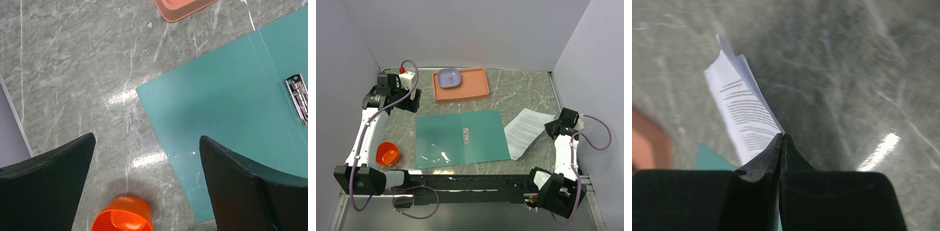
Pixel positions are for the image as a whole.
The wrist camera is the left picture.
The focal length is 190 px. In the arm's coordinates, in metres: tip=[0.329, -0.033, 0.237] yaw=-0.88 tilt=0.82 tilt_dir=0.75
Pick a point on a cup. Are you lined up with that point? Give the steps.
Cup: pixel (122, 219)
Spot straight below the gripper: (158, 119)
Gap right in the picture ≈ -0.074 m
Gap up in the picture ≈ -0.217 m
Picture right, in the arm's axes = (cos(yaw), sin(yaw)) = (cos(-0.88), sin(-0.88)) = (0.637, -0.771)
Picture up, in the arm's axes = (-sin(yaw), cos(yaw)) = (0.771, 0.637)
Move = gap right × picture right + gap up × picture up = -0.074 × (0.637, -0.771) + (-0.217) × (0.771, 0.637) = (-0.214, -0.081) m
New position = tip + move = (0.329, -0.033) + (-0.214, -0.081) = (0.115, -0.114) m
Distance to move = √((-0.214)² + (-0.081)²) = 0.229 m
Lined up (within 0.02 m)? 0.229 ≥ 0.02, so no
